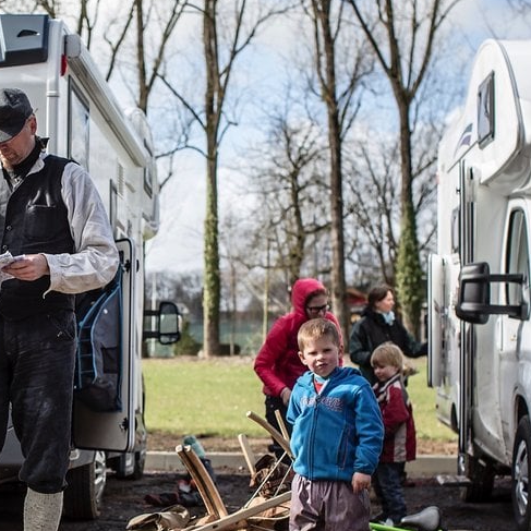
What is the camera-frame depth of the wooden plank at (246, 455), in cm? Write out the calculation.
Edge pixels: (238, 434), (254, 478)
Actual span across the view ≈ 24.8 cm
Span in pixels = sqrt((254 - 238)^2 + (478 - 434)^2) = 47 px
Focal length ≈ 1330 px
Distance from the camera = focal length * actual span / span in pixels = 1330 * 24.8 / 47 = 701.8 cm
